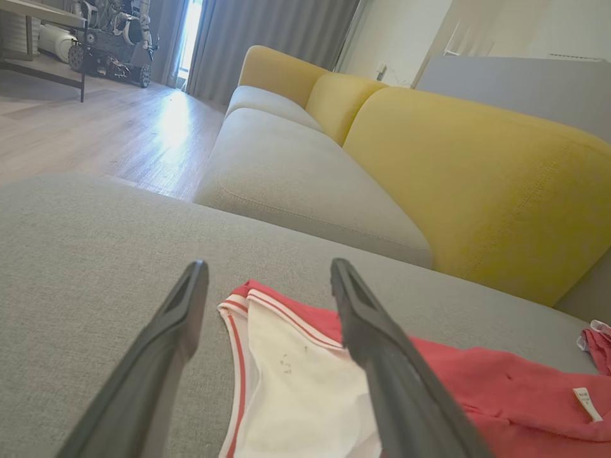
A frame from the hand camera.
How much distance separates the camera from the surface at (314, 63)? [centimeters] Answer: Looks like 343.2 cm.
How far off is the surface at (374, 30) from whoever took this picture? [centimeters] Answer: Estimated at 260.8 cm.
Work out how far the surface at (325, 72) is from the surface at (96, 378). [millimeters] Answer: It's about 2841 mm.
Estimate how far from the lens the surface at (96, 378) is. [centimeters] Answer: Roughly 17.4 cm.
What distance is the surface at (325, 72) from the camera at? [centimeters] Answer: The depth is 263.8 cm.
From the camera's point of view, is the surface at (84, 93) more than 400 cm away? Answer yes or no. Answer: No
